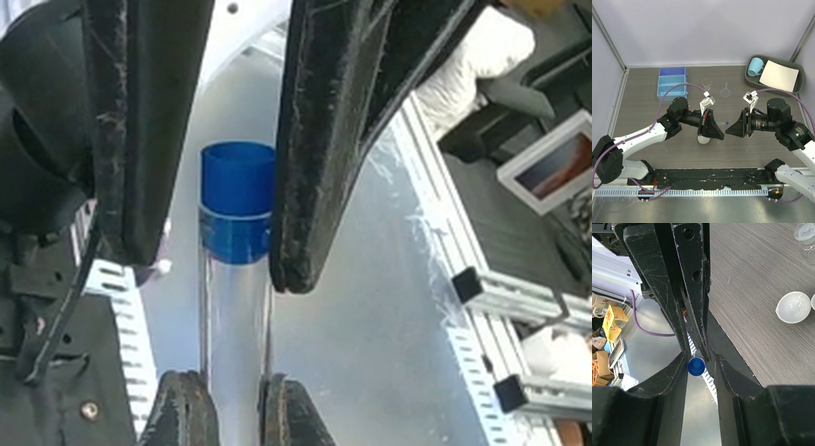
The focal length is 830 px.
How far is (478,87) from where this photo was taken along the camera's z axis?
6.138 ft

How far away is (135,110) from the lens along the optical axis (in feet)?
0.399

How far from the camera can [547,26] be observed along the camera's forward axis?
164.74 inches

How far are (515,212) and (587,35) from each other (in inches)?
40.99

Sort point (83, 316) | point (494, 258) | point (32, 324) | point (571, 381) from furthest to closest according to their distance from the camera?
point (494, 258)
point (571, 381)
point (83, 316)
point (32, 324)

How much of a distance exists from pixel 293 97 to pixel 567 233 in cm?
380.1

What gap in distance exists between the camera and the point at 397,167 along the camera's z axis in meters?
0.869

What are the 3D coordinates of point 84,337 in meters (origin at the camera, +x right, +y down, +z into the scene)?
(-0.119, 0.064, 0.461)

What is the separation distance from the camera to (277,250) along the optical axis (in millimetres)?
123

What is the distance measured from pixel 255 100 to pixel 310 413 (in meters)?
0.645

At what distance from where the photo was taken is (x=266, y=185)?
0.126 metres

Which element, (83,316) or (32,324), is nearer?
(32,324)

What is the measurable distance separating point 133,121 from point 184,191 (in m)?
0.489

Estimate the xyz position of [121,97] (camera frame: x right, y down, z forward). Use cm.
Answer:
(-2.5, -1.8, 12.1)

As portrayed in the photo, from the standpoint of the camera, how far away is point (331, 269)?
68.1 cm

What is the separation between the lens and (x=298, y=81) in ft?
0.379

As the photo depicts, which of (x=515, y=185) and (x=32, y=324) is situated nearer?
(x=32, y=324)

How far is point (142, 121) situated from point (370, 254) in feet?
2.039

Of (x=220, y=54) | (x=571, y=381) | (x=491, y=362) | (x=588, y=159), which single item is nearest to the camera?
(x=220, y=54)

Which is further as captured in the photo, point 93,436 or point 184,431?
point 93,436

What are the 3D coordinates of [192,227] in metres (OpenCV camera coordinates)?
(-0.074, 0.003, 0.590)

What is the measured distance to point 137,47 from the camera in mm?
120

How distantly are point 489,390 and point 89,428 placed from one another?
0.427 m
